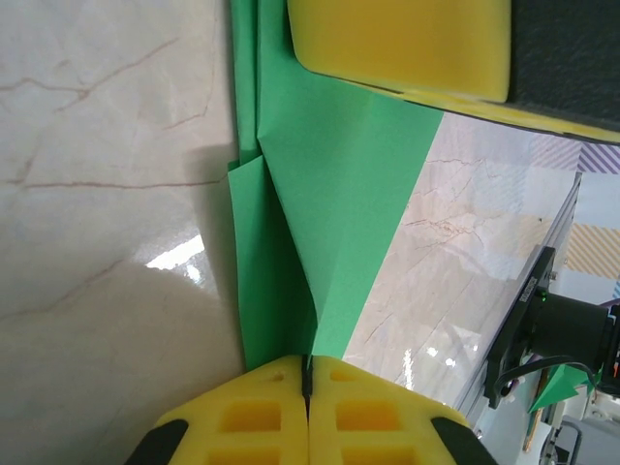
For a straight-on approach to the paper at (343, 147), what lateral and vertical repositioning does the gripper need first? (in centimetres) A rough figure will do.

Relative to where the gripper currently aims, the paper at (343, 147) lies 1 cm right and 5 cm up.

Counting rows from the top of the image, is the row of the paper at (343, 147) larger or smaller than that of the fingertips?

The row number is smaller for the paper at (343, 147).

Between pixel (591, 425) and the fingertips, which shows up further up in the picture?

In the picture, the fingertips appear further up.

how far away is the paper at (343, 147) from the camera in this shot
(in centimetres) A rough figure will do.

Seen from the camera, the paper at (343, 147) lies at a depth of 9 cm.

